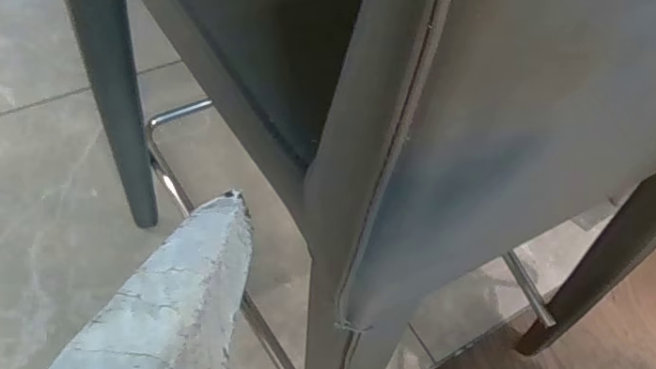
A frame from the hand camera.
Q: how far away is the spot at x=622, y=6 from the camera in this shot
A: 14.6 cm
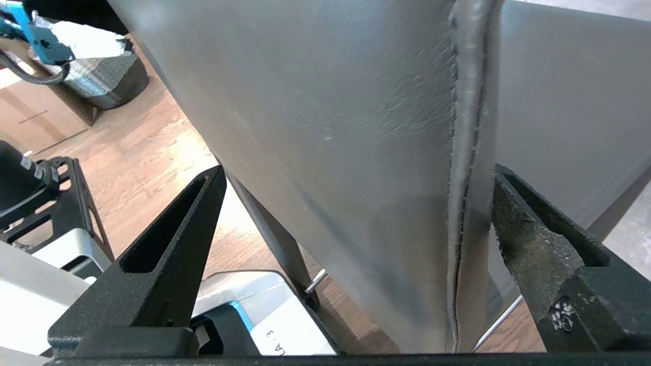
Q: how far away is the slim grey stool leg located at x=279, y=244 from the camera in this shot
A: 57.0 cm
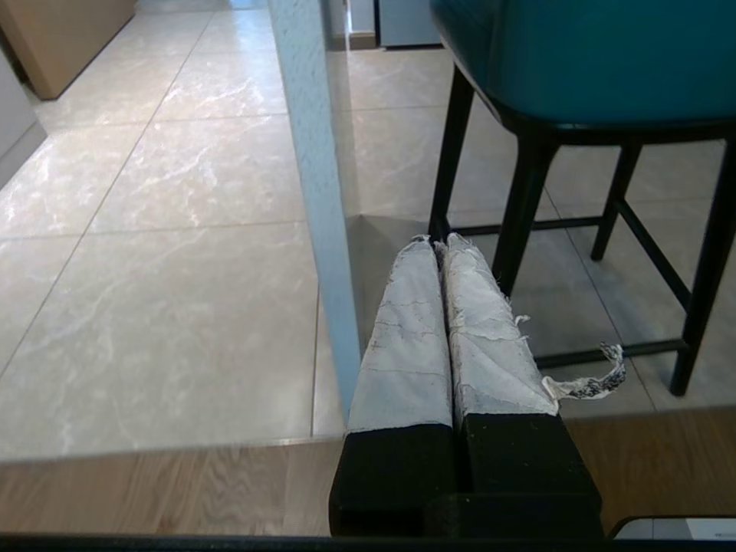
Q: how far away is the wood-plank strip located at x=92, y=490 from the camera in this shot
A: 80.4 cm
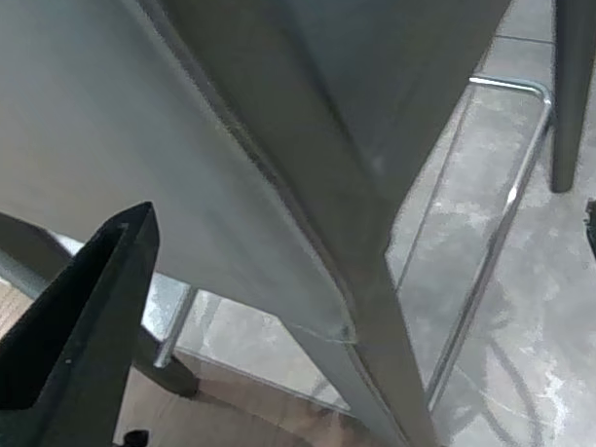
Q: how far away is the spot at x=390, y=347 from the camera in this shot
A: 29.3 cm
